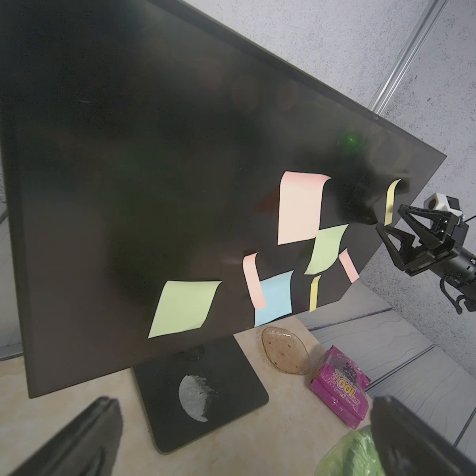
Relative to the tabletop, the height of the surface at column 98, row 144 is 410 mm.
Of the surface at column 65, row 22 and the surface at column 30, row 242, the surface at column 30, row 242 is lower.
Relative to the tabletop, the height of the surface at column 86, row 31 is 464 mm.
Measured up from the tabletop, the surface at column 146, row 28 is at 479 mm.
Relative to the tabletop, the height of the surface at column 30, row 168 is 387 mm.
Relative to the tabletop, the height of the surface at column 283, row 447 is 0 mm.
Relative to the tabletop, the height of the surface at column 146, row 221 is 357 mm.
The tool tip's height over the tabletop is 395 mm.
